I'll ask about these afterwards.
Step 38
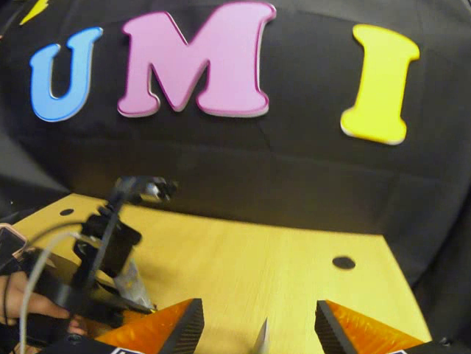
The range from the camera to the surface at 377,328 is 7.9 cm.
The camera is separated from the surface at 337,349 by 7.4 cm.
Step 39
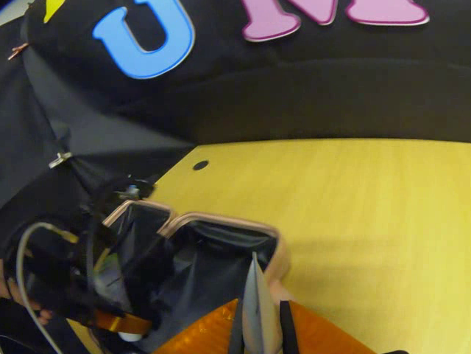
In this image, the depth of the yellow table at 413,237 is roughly 27.4 cm.
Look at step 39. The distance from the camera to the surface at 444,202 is 29.0 cm.
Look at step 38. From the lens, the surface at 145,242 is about 54.6 cm away.
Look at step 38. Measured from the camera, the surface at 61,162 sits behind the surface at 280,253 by 17.1 cm.
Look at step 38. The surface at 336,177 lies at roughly 50.3 cm from the camera.
